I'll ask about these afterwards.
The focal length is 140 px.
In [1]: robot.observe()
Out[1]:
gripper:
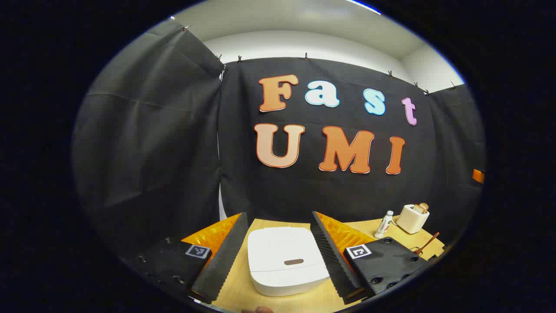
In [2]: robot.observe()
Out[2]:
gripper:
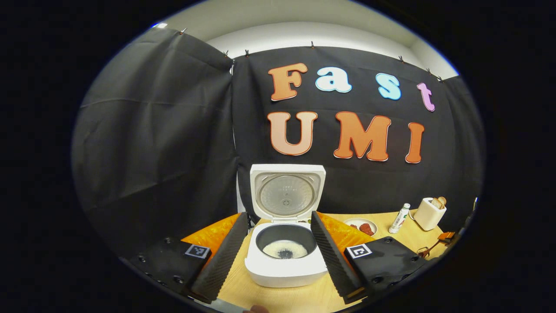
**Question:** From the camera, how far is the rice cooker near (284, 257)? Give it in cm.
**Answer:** about 39.2 centimeters

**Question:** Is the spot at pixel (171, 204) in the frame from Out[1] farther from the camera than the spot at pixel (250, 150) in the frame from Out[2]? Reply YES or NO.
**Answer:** NO

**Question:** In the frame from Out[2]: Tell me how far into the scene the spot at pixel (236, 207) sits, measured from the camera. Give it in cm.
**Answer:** about 111.2 centimeters

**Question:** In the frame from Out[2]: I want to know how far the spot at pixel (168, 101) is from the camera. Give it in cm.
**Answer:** about 45.2 centimeters

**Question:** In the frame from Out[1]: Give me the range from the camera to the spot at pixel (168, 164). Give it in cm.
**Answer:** about 48.7 centimeters

